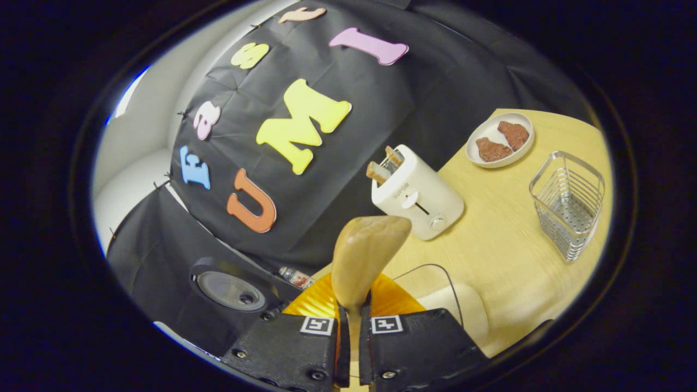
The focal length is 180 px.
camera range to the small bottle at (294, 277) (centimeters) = 53
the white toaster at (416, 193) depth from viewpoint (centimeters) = 27
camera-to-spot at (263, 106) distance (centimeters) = 59
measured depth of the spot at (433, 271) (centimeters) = 28
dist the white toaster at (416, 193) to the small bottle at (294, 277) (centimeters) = 50
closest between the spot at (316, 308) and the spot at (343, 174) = spot at (316, 308)
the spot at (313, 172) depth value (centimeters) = 66
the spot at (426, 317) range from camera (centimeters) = 6
